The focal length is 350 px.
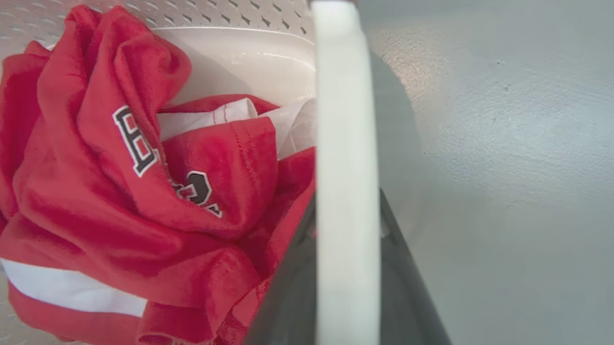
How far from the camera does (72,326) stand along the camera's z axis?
0.544ft

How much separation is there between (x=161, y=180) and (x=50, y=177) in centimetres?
4.8

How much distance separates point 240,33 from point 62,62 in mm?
79

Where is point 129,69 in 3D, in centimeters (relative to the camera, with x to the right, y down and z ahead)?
(-7.0, -4.1, 15.0)

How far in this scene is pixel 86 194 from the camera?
0.477ft

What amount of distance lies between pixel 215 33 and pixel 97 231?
113mm

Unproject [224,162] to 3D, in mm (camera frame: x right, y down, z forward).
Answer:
(-35, -4, 160)

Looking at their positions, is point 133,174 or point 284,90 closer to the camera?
point 133,174

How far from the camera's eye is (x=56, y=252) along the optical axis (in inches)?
5.94

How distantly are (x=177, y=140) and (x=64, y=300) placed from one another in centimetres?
8.5

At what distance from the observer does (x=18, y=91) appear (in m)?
0.177

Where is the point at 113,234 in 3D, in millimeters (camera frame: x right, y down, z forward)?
(-75, 24, 146)

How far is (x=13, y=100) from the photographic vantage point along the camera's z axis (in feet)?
0.577

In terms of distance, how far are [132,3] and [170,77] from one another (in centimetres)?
6.2

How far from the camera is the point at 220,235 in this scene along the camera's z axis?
0.160 metres

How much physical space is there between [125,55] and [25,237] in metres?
0.085

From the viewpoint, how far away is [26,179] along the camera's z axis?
16.4cm

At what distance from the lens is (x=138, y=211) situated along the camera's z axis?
0.146m

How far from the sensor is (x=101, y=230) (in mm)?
147
